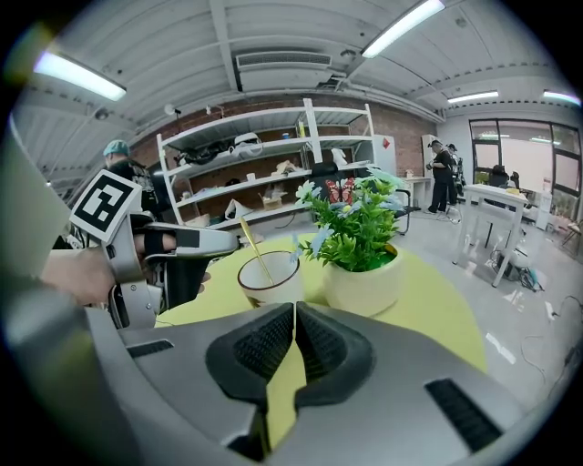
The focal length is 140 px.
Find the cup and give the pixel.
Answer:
(271, 278)

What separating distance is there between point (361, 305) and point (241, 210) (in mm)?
1978

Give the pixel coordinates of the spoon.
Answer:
(256, 250)

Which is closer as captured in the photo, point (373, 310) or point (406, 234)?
point (373, 310)

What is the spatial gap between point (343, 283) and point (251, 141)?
78.40 inches

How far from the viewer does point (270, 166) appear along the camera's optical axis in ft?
7.50

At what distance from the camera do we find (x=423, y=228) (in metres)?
1.93

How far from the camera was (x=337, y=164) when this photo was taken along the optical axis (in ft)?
6.32

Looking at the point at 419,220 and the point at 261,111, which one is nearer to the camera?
the point at 261,111

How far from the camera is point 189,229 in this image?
0.427 ft

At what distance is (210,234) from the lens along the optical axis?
14.6cm

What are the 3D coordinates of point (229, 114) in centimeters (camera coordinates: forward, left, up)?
(184.8, 113.7, 211.1)

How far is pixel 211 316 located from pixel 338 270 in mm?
252

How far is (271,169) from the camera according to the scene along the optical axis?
2313 mm

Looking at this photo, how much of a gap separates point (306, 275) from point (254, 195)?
7.629 ft

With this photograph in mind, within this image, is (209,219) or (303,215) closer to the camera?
(209,219)

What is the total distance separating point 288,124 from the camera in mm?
1992

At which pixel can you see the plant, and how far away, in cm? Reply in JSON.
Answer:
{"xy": [360, 240], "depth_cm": 15.4}

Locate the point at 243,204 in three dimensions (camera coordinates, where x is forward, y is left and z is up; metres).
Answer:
(2.386, 0.904, 0.537)

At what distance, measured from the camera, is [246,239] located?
6.767 ft
